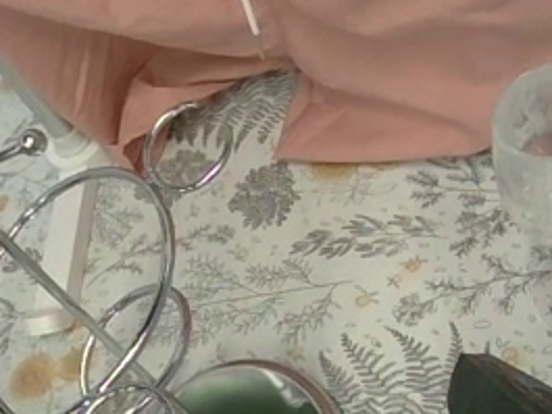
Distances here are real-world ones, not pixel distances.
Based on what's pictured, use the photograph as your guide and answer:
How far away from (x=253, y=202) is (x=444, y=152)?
15.3cm

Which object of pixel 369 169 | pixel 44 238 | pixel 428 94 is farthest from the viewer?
pixel 44 238

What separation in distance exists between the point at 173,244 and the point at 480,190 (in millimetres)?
226

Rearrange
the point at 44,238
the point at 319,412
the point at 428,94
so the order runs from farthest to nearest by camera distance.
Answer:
the point at 44,238
the point at 428,94
the point at 319,412

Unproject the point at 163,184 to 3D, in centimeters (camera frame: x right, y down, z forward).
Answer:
(-9.5, -1.8, 75.3)

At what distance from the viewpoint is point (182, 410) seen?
1.894 ft

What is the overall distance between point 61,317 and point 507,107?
15.42 inches

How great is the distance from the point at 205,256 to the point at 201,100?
0.13 meters

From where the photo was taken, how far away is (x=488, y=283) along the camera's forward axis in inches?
23.54

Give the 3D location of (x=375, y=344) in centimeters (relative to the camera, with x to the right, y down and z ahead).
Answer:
(6.5, 9.2, 60.1)

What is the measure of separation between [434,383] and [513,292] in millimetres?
79

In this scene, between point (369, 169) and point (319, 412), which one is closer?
point (319, 412)

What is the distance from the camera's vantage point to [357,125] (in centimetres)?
68.2

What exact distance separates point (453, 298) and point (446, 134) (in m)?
0.12

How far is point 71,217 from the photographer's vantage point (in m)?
0.74

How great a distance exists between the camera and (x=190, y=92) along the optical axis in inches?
29.09

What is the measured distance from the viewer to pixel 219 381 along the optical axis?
61.6 centimetres

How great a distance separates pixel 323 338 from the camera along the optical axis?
617 millimetres

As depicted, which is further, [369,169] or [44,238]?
[44,238]

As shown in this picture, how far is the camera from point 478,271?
0.61 m

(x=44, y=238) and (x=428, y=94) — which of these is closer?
(x=428, y=94)

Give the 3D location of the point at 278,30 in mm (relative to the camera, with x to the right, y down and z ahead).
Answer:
(0, -127, 666)

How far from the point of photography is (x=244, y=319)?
2.131ft
